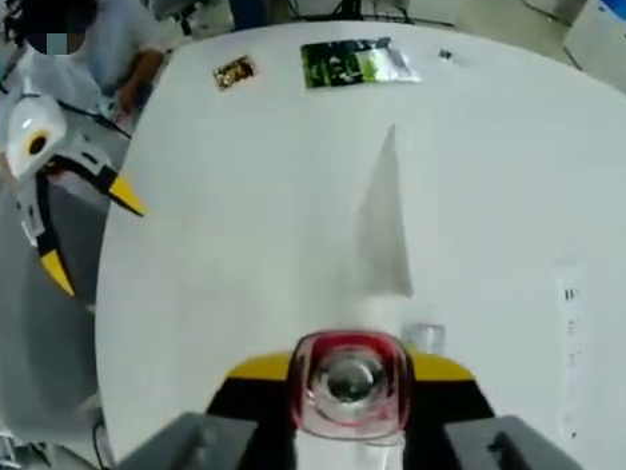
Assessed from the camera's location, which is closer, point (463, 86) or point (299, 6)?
point (463, 86)

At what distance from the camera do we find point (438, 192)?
0.282 m

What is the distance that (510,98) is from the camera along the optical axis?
317 millimetres

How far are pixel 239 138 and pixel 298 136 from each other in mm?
75

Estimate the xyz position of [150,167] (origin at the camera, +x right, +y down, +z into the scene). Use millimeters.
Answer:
(-227, -89, 331)

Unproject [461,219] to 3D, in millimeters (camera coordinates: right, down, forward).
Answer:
(158, -16, 270)

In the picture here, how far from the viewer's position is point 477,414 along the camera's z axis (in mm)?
54

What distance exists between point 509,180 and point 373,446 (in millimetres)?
340

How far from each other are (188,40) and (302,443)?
2104 mm

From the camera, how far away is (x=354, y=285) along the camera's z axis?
262 millimetres

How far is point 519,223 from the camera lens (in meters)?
0.261

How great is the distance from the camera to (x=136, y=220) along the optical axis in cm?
30.8

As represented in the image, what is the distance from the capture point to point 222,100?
0.352 meters

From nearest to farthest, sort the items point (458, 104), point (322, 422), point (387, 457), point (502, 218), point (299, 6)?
1. point (322, 422)
2. point (387, 457)
3. point (502, 218)
4. point (458, 104)
5. point (299, 6)

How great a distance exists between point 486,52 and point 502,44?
0.079m

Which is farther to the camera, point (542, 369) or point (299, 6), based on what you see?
point (299, 6)

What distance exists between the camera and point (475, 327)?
23.6 centimetres

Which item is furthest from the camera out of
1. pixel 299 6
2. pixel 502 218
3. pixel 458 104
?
pixel 299 6

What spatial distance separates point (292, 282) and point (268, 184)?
110mm

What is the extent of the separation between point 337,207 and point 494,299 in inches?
7.66

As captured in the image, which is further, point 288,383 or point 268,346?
point 268,346

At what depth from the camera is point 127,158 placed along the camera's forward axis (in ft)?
1.126

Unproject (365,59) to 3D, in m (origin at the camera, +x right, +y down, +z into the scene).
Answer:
(0.070, -0.261, 0.352)
